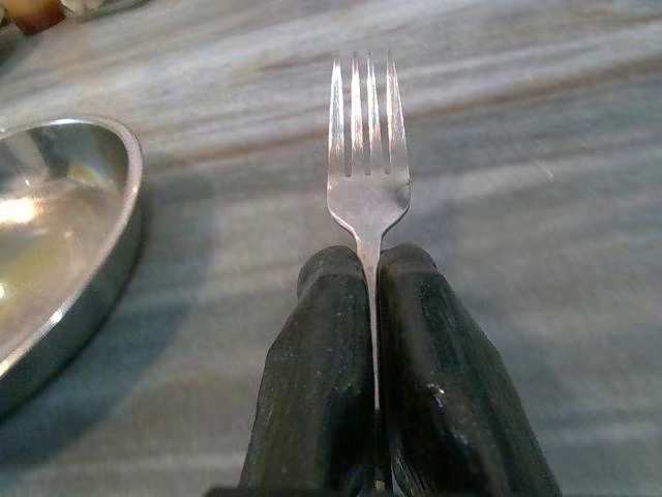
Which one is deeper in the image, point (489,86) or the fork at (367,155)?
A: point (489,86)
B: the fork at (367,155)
A
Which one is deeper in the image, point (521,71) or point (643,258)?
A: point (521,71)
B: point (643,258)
A
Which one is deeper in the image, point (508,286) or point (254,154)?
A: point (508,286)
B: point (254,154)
B
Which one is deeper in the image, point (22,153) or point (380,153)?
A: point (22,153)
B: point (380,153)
A
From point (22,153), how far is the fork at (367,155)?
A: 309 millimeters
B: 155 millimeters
B
